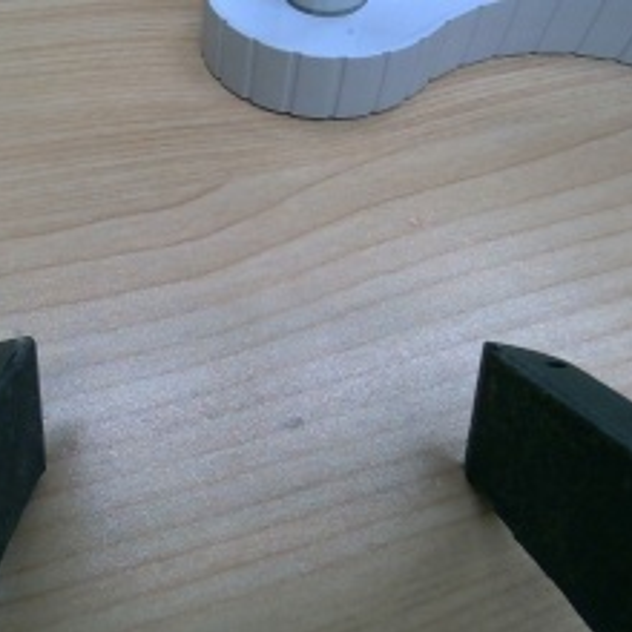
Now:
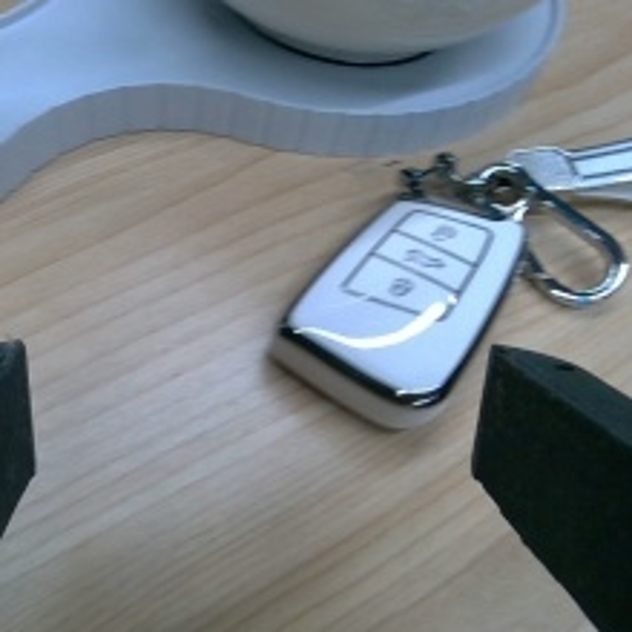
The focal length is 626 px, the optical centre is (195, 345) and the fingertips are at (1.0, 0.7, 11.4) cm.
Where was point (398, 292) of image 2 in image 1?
out of view
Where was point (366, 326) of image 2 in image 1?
out of view
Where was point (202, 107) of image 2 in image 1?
out of view
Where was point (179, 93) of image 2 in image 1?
[623, 9]
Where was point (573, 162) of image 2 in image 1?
out of view
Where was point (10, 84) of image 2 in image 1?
out of view
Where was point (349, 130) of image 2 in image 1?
out of view
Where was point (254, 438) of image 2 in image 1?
out of view
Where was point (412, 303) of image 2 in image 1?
out of view
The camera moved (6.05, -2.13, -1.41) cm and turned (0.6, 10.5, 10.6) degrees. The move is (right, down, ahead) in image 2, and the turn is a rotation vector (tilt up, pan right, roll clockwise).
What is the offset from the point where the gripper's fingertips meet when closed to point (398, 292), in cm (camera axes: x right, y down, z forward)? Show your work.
Match in image 1: out of view, so can't triangulate
Estimated depth ≈ 14.0 cm
Right of the camera = (x - centre x) × depth / focal length = (398 - 195) × 14.0 / 626 = 4.5 cm
Down from the camera = (y - centre y) × depth / focal length = (292 - 345) × 14.0 / 626 = -1.2 cm
From the fingertips = (right, down, depth) - fingertips = (4.5, -1.2, 14.0) - (1.0, 0.7, 11.4) = (3.5, -1.9, 2.6) cm
Between the fingers? no
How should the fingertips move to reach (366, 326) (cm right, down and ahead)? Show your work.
Match in image 1: out of view, so can't triangulate
Estimated depth ≈ 13.5 cm
Right of the camera = (x - centre x) × depth / focal length = (366 - 195) × 13.5 / 626 = 3.7 cm
Down from the camera = (y - centre y) × depth / focal length = (326 - 345) × 13.5 / 626 = -0.4 cm
From the fingertips = (right, down, depth) - fingertips = (3.7, -0.4, 13.5) - (1.0, 0.7, 11.4) = (2.7, -1.1, 2.1) cm
Between the fingers? no
